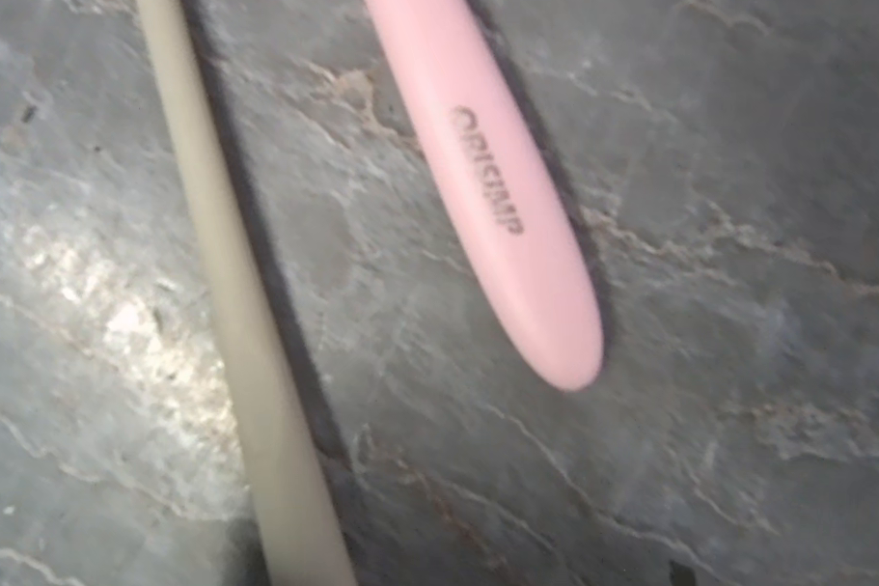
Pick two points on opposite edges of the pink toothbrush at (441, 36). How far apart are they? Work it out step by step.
True size: about 1.4 cm
Endpoints: (387, 60), (480, 20)
Apparent size = sqrt((480 - 387)^2 + (60 - 20)^2) = 101 px
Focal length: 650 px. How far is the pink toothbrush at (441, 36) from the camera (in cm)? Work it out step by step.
Distance = focal length * true size / apparent size = 650 * 1.4 / 101 = 9.0 cm
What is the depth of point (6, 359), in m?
0.104
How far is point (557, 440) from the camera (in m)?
0.102
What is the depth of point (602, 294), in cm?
10.1
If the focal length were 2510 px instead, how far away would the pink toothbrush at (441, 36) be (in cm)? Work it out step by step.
Distance = focal length * true size / apparent size = 2510 * 1.4 / 101 = 34.8 cm
